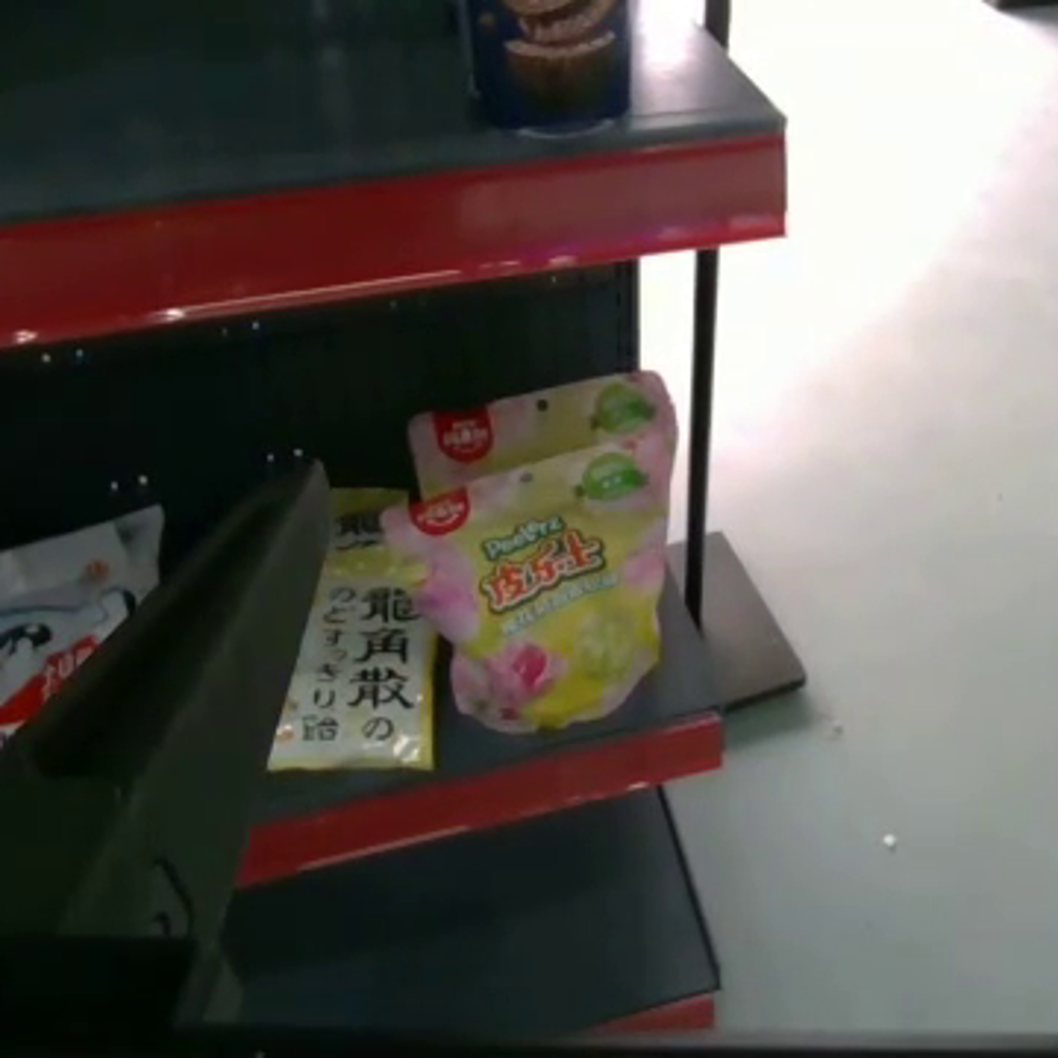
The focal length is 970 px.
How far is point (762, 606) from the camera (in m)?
1.430
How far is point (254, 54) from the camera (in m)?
0.449
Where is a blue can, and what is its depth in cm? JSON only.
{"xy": [551, 45], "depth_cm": 34.6}
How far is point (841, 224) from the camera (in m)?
2.293
